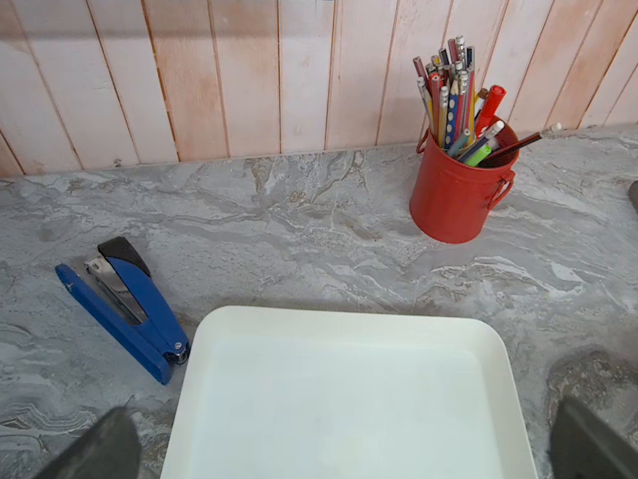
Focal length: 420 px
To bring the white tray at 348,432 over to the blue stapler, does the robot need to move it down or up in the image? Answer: up
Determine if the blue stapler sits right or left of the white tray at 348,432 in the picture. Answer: left
